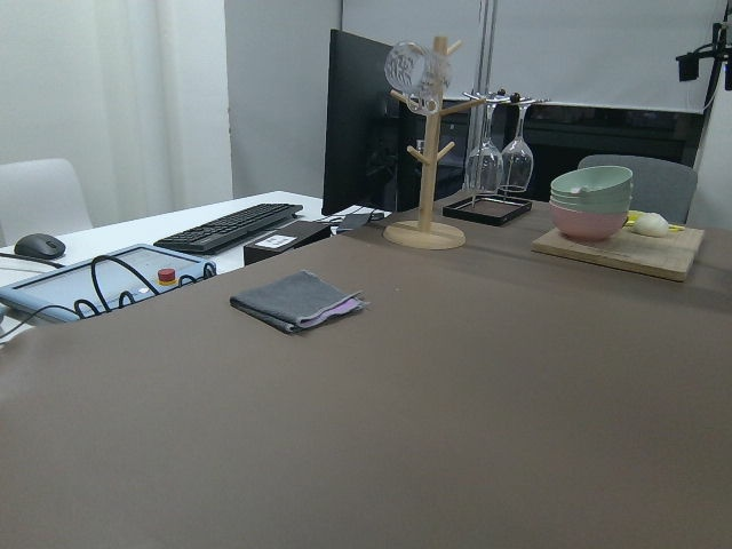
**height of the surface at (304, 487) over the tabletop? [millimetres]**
0 mm

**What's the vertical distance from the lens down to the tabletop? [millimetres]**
266 mm

